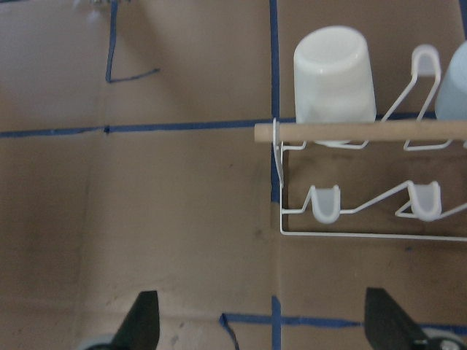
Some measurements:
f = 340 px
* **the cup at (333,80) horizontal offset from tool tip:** Right 6.4 centimetres
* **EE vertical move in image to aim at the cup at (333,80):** Up
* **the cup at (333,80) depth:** 26.5 centimetres
